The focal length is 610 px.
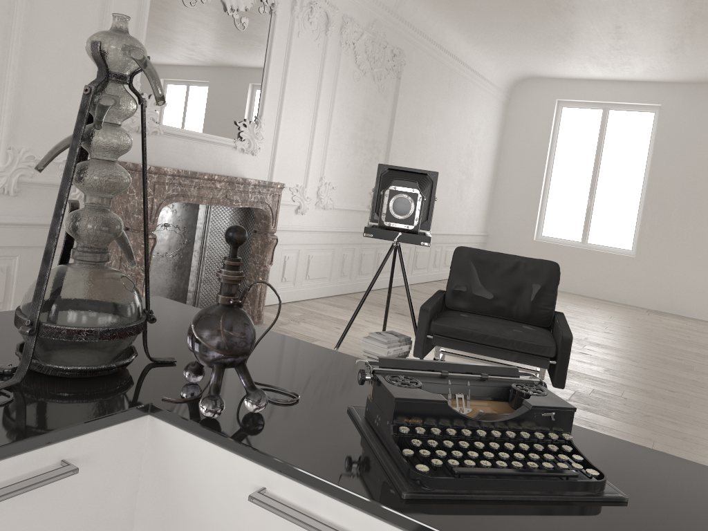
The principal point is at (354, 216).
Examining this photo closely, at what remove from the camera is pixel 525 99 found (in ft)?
37.8

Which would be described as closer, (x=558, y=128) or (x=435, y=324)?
(x=435, y=324)

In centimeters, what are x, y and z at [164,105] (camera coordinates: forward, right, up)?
(463, -143, 84)

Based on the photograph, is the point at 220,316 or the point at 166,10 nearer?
the point at 220,316

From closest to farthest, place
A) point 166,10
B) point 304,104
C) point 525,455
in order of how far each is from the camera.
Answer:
point 525,455 < point 166,10 < point 304,104

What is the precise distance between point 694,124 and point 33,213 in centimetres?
998

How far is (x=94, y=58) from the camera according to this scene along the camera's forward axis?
42.2 inches

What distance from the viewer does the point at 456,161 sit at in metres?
9.89

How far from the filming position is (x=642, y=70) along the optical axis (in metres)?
9.78

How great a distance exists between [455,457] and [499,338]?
3.05 m

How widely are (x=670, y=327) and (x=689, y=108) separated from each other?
386 cm

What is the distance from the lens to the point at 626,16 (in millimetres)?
7400

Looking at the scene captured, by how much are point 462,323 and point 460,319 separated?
12cm

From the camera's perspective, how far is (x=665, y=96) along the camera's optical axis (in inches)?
407

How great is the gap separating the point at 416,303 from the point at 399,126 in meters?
2.31

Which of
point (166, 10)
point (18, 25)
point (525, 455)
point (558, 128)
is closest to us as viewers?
point (525, 455)

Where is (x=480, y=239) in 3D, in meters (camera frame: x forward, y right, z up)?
(11.45, 2.38, -0.43)

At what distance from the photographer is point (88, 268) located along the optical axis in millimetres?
1104

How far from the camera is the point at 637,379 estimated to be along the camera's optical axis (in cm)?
531

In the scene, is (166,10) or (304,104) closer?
(166,10)

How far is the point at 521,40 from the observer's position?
9.07 meters

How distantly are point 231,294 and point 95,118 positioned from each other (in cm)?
37

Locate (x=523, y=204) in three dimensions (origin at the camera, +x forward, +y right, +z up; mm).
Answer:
(11473, 3173, 231)
